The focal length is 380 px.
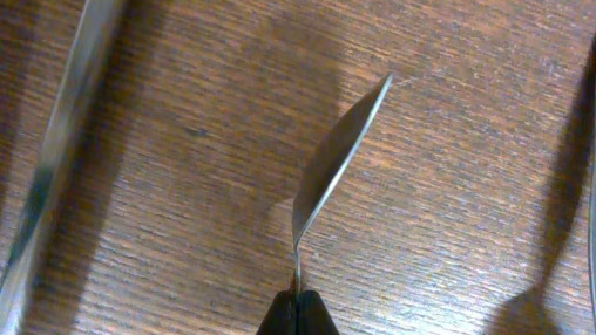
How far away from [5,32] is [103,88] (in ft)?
0.085

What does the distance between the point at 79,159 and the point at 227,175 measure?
0.036m

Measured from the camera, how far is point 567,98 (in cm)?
10.3

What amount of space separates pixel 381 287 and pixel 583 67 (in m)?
0.082

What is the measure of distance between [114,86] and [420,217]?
85 millimetres

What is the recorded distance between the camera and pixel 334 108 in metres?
0.099

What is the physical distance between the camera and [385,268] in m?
0.102

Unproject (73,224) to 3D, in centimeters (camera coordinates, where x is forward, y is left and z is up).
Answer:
(9.5, 5.6, -1.4)

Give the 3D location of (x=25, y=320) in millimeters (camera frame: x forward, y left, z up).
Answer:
(96, 69, -39)

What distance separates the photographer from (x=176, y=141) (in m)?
0.096

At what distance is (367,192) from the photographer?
3.95 inches

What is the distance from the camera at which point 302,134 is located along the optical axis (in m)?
0.098

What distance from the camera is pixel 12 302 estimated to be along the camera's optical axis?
9.5 centimetres

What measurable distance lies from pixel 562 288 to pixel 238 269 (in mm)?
92

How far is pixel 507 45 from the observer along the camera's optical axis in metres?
0.101

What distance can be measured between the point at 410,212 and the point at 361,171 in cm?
1.7

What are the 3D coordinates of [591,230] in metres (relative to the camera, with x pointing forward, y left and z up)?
(0.105, -0.083, -0.018)

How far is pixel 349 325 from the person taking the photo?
102 mm
